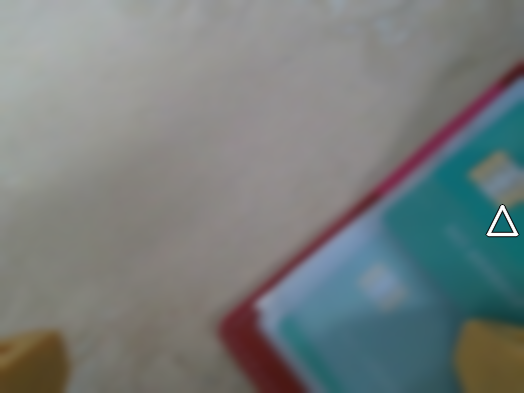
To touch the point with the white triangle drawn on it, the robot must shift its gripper 5.8 cm right, 2.7 cm up and 1.2 cm forward.
